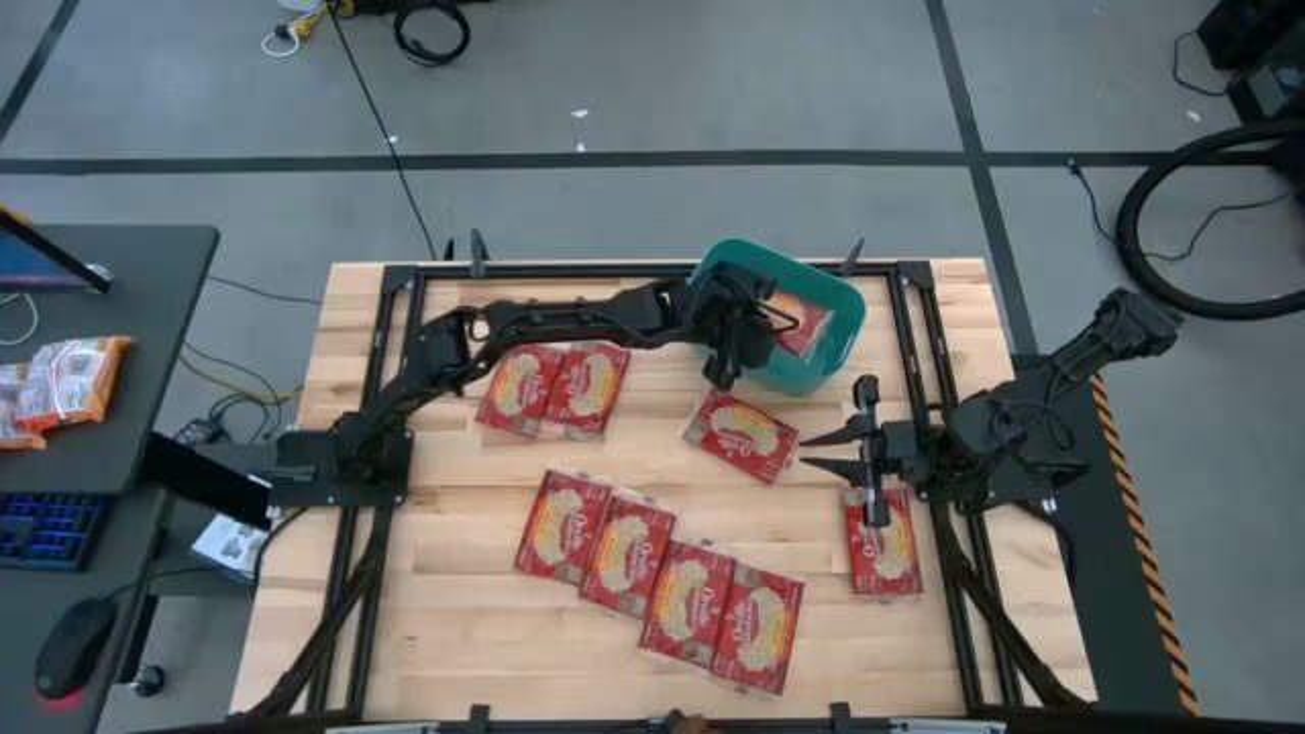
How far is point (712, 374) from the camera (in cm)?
96.9
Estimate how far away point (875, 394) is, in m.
0.778
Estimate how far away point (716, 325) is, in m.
0.889
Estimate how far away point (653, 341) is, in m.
0.835
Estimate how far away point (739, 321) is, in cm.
89.9
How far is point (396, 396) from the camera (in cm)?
82.8
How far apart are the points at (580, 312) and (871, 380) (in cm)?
36.2
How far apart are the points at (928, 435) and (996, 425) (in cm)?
8.8
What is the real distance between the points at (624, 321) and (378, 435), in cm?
38.0
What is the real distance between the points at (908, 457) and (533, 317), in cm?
45.2
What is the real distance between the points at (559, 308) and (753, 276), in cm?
28.7
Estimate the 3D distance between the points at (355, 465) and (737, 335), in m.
0.561
